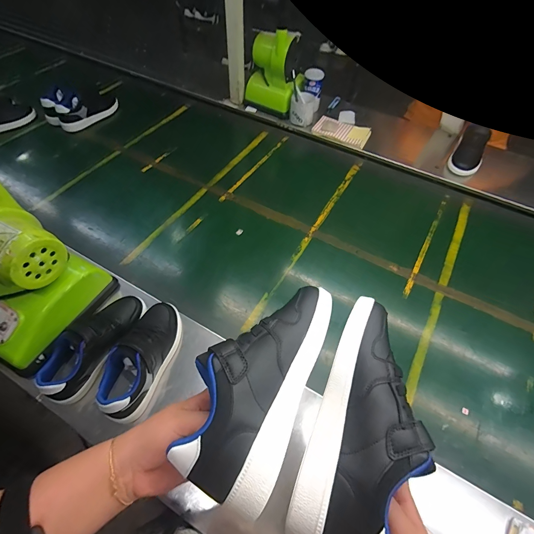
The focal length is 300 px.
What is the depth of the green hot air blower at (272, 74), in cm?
102.2
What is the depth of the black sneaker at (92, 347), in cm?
55.9
